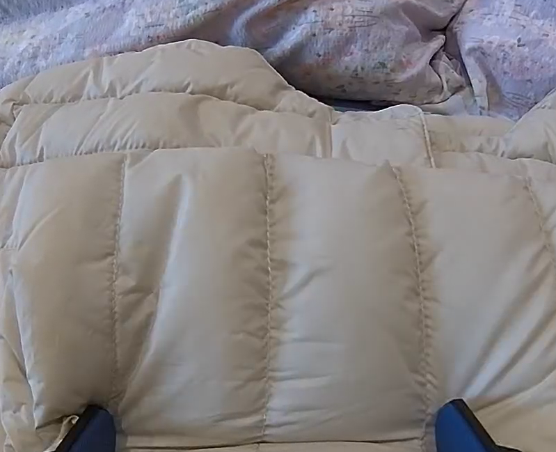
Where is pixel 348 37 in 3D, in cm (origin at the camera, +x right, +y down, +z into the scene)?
(4.0, -10.9, 22.9)

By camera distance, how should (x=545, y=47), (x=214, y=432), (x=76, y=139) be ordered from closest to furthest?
(x=214, y=432)
(x=76, y=139)
(x=545, y=47)

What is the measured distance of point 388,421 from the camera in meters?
0.103

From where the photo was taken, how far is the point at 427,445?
0.100 meters

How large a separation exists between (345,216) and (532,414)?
0.268 ft

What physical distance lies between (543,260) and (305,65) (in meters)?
0.174

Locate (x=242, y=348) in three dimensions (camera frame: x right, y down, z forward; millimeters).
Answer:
(-9, 32, 108)

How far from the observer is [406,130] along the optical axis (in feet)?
0.603

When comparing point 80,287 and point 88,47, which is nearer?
point 80,287

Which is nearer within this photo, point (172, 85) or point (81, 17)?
point (172, 85)

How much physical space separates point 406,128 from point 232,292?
0.118 m

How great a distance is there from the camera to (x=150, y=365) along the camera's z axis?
0.106 m

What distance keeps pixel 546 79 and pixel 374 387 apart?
0.227 metres

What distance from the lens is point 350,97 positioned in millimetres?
254

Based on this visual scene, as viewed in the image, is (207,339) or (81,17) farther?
(81,17)

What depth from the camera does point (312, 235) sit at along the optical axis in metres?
0.123

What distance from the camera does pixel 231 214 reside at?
0.125 m

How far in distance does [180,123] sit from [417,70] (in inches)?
5.89

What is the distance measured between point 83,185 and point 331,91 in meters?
0.169

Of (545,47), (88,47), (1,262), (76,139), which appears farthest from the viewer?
(88,47)

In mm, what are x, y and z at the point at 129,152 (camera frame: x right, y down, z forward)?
(-53, -28, 147)

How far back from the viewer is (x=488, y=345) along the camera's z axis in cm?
11.0

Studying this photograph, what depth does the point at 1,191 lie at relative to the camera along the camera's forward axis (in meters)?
0.154
